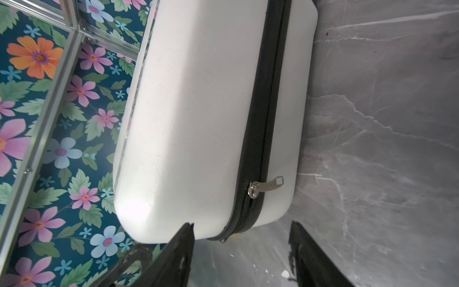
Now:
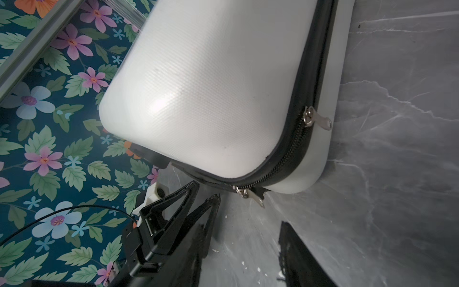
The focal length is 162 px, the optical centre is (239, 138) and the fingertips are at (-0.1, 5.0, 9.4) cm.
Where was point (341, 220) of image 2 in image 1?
[324, 229]
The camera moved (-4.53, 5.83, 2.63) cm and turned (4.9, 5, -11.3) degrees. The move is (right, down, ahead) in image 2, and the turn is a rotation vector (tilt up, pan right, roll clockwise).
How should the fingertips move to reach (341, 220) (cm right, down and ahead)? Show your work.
Match in image 1: (324, 229)
Lens distortion: small
Without the rotation = (324, 229) rotated by (-4.9, -5, 11.3) degrees = (290, 258)
Disparity in x = 290 - 341 = -51 px
Pixels from centre = 290 - 239 = 51 px
Depth = (focal length · move right - pixels from centre · move ahead) / disparity = (162 · (-4.53) - 51 · 2.63) / (-51) = (-733.86 - 134.13) / (-51) = -867.99 / (-51) = 17.0 cm
Right of the camera ≈ 10.6 cm
Down from the camera ≈ 8.1 cm
Offset = (right, down, depth) - fingertips = (10.6, 8.1, 17.0) - (-0.1, 5.0, 9.4) = (10.7, 3.1, 7.6) cm
Is that point where the fingertips would close? no
